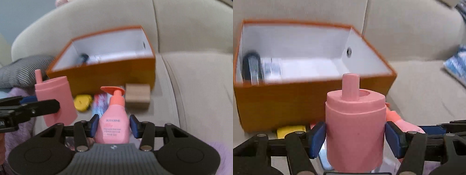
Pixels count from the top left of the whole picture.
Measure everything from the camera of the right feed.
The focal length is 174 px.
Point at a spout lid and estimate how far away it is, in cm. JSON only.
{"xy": [355, 128], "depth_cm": 11.7}
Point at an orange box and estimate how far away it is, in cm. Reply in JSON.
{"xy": [300, 100], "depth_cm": 25.5}
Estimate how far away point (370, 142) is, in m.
0.121
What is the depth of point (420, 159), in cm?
6.9
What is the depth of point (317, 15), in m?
0.419
